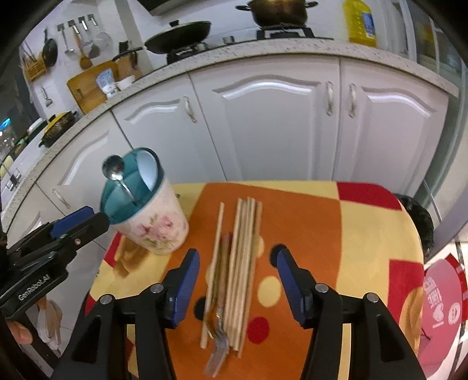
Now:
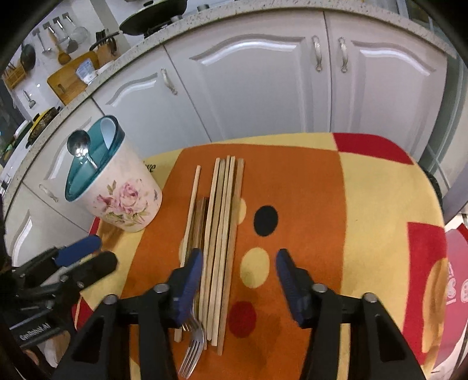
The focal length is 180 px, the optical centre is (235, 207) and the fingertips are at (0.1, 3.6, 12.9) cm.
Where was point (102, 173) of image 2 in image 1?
[147, 207]
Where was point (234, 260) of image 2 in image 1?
[253, 285]
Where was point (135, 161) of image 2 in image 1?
[172, 197]
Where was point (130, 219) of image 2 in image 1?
[162, 244]
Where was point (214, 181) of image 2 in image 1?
[237, 220]
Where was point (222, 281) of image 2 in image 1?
[243, 301]
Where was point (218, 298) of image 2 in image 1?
[239, 313]
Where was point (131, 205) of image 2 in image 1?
[166, 234]
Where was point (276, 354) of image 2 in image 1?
[285, 357]
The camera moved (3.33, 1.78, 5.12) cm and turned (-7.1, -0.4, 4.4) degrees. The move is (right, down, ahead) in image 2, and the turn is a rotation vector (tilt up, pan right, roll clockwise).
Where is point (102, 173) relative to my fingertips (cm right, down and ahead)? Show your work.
In image 1: (147, 207)
Lens distortion: too large to triangulate
Estimated depth ≈ 14.9 cm
Right of the camera ≈ -14.1 cm
Down from the camera ≈ -3.6 cm
Offset = (right, down, depth) - fingertips = (-14.1, -3.6, 14.9) - (0.1, 3.6, 12.9) = (-14.2, -7.2, 2.0) cm
Between the fingers? no
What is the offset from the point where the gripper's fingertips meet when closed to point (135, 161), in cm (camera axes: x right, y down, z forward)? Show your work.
In image 1: (172, 197)
Lens distortion: too large to triangulate
Estimated depth ≈ 19.4 cm
Right of the camera ≈ -12.5 cm
Down from the camera ≈ -5.7 cm
Offset = (right, down, depth) - fingertips = (-12.5, -5.7, 19.4) - (0.1, 3.6, 12.9) = (-12.6, -9.3, 6.5) cm
Between the fingers? no
